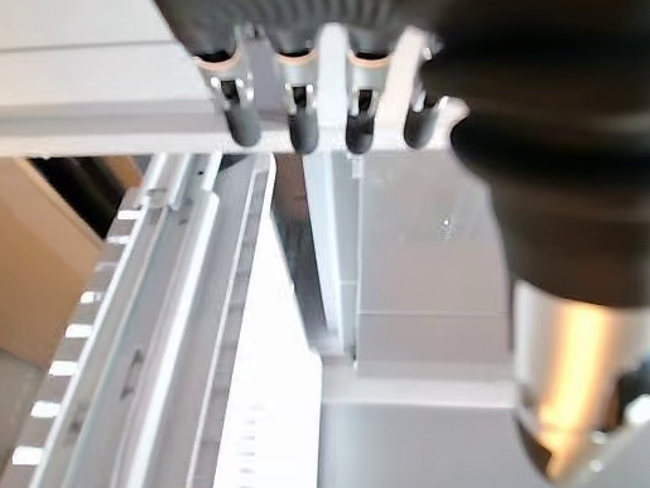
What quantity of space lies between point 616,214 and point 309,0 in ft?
0.198

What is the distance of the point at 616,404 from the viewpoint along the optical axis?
7.3cm

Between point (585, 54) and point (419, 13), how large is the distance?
0.025 metres

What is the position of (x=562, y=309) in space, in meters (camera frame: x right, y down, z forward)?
(0.042, 0.012, 0.067)

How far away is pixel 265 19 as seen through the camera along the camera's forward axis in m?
0.082

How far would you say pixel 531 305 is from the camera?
0.238 feet

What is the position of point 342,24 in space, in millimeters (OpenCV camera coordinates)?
(3, -42, 77)

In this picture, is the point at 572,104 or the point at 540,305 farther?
the point at 540,305

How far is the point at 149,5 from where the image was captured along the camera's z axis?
257 mm

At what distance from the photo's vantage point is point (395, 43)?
123 mm

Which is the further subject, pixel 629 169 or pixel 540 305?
pixel 540 305

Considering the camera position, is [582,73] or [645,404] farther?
[645,404]

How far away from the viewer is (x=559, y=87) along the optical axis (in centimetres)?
5.0

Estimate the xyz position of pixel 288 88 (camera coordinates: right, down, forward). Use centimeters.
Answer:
(-1.4, -5.9, 15.4)

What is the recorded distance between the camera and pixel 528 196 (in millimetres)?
60

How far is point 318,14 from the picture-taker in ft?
0.245

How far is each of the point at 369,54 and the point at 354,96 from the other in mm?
29

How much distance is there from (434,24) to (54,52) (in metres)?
0.313

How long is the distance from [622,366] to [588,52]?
2.09 inches

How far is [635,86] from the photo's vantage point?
4.5cm

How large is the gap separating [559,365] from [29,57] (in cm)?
35.7
